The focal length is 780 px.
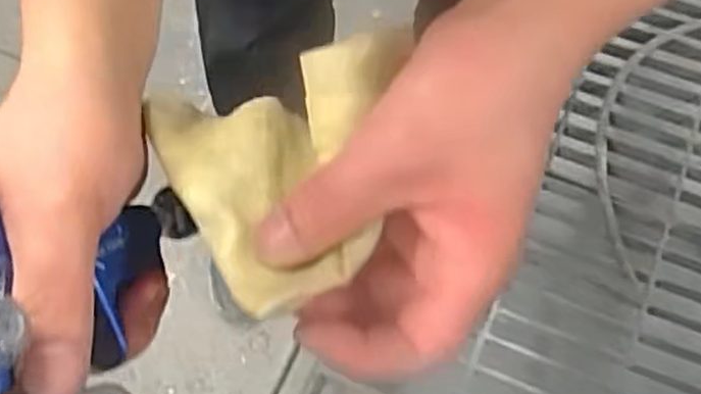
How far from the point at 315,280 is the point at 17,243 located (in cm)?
9.3

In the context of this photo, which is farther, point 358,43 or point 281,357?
point 281,357

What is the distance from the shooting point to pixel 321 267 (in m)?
0.252

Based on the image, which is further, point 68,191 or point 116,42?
point 116,42

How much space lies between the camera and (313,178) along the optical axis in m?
0.253

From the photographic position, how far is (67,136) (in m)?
0.247

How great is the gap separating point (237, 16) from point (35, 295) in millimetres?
513

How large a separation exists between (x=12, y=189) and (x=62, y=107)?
33 mm

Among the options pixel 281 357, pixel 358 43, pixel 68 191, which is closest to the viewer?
pixel 68 191

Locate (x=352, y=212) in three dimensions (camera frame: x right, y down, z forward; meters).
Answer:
(0.001, 0.005, 0.248)

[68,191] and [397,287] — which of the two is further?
[397,287]

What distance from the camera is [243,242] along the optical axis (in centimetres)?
26.4

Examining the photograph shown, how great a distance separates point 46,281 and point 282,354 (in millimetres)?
800

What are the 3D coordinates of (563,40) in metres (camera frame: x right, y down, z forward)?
(0.069, -0.051, 0.256)

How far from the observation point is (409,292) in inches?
11.02

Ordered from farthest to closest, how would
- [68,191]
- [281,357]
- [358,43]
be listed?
[281,357] → [358,43] → [68,191]

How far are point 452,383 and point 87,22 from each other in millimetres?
844

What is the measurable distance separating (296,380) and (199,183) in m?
0.760

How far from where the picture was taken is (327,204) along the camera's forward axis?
25.0cm

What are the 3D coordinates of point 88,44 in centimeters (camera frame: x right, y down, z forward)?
(-9.5, -5.6, 27.8)

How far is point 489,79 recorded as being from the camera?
246mm

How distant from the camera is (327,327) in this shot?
0.266m

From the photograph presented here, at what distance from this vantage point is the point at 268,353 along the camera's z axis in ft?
3.290
